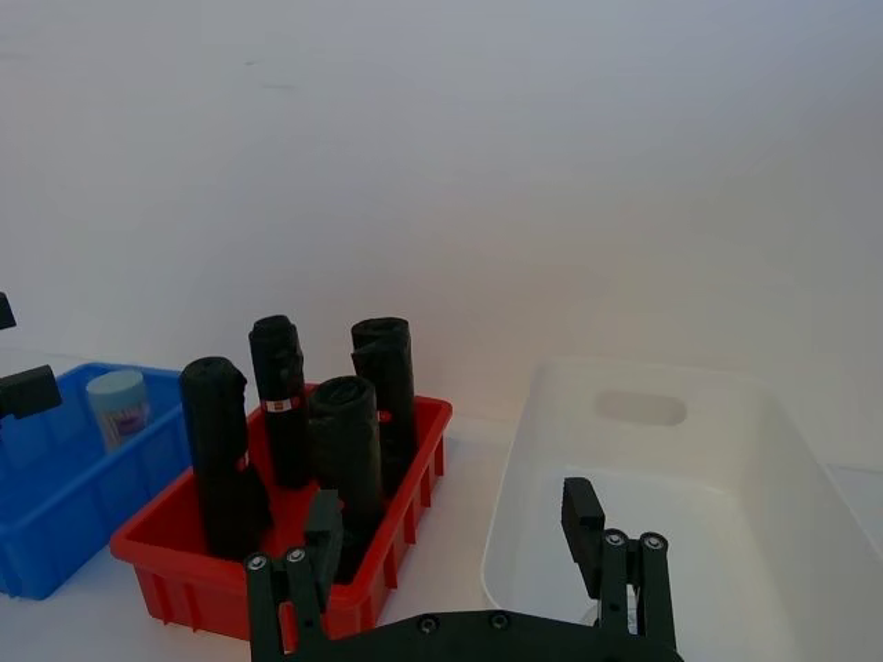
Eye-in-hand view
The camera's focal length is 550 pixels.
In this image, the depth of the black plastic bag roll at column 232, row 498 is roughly 39.5 centimeters.
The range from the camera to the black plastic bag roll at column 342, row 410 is 32.6 centimeters.
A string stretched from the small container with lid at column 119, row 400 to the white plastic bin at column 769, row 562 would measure 57.1 centimeters.
